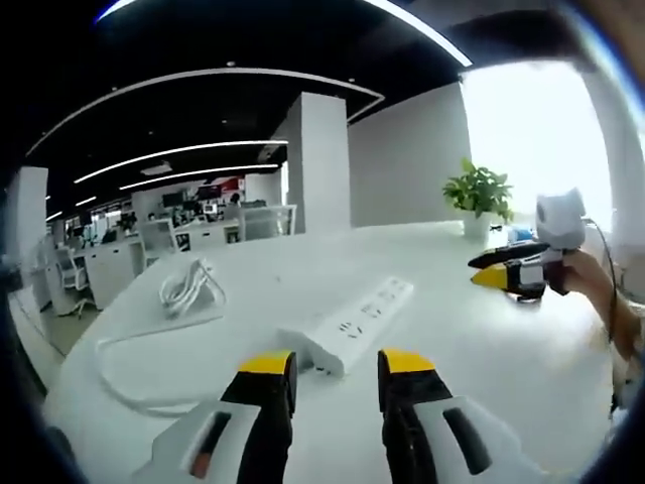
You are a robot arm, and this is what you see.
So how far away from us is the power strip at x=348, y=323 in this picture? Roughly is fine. I'd estimate 0.22 metres.
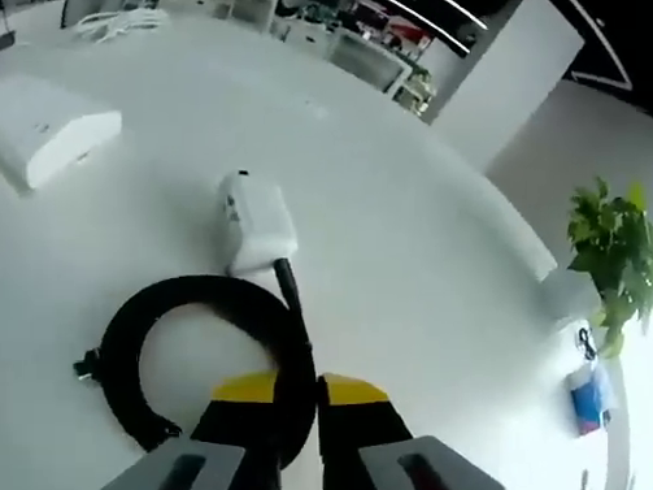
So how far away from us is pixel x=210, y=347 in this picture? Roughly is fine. I'd estimate 0.12 metres.
